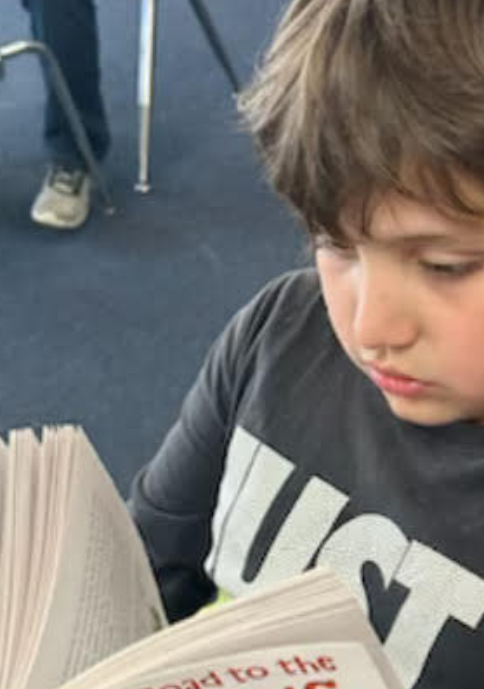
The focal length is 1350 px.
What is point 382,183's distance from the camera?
2.11 ft

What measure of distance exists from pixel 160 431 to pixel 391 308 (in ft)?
4.64

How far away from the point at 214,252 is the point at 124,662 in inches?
82.1

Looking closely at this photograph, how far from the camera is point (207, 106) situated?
3.12 metres

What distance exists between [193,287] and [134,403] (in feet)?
1.24

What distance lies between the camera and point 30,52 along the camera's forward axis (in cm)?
252

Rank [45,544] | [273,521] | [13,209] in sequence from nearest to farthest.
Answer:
1. [45,544]
2. [273,521]
3. [13,209]

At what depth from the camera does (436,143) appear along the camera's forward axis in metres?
0.63

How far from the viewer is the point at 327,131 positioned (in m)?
0.65

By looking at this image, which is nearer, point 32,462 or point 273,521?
point 32,462

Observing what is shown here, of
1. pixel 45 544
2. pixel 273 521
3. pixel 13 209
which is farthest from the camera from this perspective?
pixel 13 209

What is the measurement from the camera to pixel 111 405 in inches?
84.2

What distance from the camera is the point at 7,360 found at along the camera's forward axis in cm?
228

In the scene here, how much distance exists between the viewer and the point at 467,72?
2.05ft

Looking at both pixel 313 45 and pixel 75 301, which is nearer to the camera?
pixel 313 45

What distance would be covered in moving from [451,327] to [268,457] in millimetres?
199

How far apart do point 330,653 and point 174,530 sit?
0.41 meters

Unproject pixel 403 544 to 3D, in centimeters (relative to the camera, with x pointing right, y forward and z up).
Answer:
(9, 74, -11)

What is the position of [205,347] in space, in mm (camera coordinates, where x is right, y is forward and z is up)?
(-59, 2262, -8)

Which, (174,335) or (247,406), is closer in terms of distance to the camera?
(247,406)

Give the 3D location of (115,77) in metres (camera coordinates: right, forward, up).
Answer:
(-0.29, 3.32, 0.61)

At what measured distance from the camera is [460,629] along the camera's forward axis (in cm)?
70

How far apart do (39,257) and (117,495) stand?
6.28ft
